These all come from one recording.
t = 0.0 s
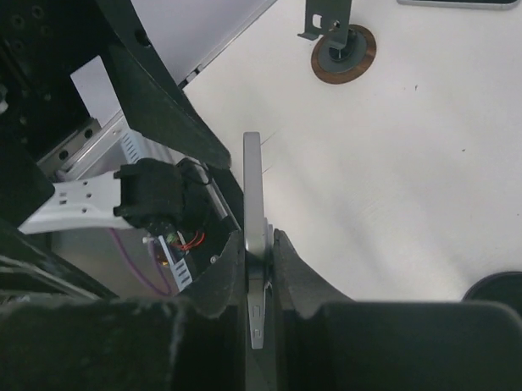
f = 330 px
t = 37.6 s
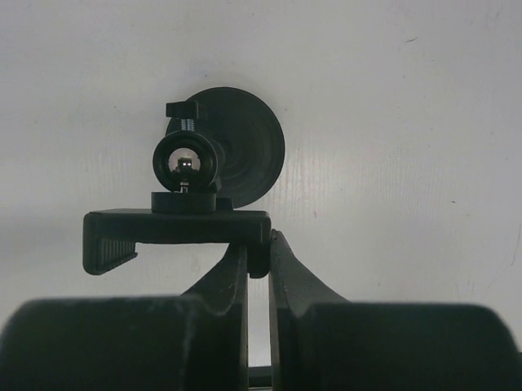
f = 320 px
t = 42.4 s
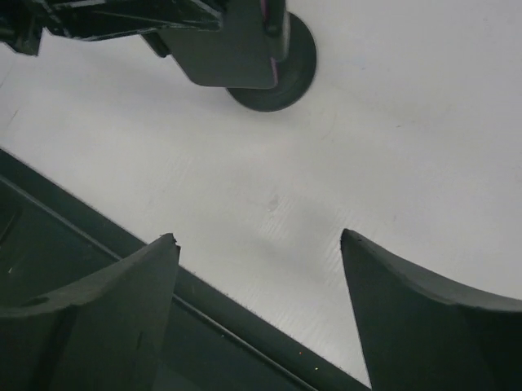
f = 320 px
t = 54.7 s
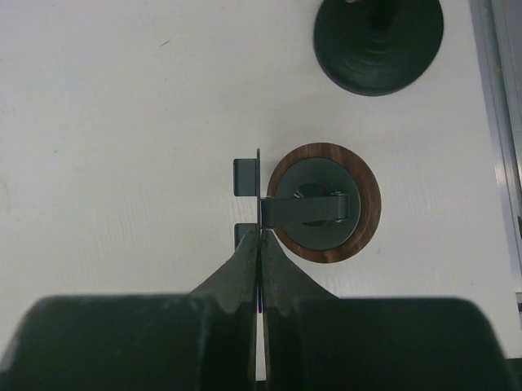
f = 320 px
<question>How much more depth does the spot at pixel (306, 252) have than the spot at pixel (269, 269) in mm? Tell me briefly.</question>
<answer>Just about 150 millimeters.</answer>
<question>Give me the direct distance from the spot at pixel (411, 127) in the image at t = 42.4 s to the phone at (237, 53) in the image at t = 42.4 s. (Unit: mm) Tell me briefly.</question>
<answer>Approximately 226 millimeters.</answer>
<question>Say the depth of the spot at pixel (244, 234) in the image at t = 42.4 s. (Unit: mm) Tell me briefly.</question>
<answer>About 359 millimeters from the camera.</answer>
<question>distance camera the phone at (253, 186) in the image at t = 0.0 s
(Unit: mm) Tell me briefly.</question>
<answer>Around 135 millimeters.</answer>
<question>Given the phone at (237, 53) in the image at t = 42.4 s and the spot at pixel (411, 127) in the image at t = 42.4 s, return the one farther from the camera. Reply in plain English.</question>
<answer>The spot at pixel (411, 127) in the image at t = 42.4 s.</answer>
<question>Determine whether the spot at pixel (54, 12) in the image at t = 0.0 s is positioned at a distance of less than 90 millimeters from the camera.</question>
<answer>no</answer>
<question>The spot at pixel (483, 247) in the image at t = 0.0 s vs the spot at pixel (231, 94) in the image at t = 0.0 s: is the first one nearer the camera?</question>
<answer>yes</answer>
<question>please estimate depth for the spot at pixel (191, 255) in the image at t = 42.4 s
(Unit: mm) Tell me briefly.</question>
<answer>Roughly 365 millimeters from the viewpoint.</answer>
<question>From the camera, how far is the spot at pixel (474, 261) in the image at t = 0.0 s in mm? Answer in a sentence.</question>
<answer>That's 348 millimeters.</answer>
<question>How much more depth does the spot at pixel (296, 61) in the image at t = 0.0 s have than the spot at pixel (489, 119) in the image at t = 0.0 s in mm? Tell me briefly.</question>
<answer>144 millimeters more distance.</answer>
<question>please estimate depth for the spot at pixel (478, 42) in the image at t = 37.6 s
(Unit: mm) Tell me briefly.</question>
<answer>324 millimeters.</answer>
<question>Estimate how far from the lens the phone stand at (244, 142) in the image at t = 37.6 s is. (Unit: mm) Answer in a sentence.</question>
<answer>Its depth is about 298 millimeters.</answer>
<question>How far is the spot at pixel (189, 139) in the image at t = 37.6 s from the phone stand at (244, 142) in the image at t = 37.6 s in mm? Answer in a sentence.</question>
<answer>They're about 173 millimeters apart.</answer>
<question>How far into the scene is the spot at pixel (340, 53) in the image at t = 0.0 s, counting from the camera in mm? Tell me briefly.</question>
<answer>About 471 millimeters from the camera.</answer>
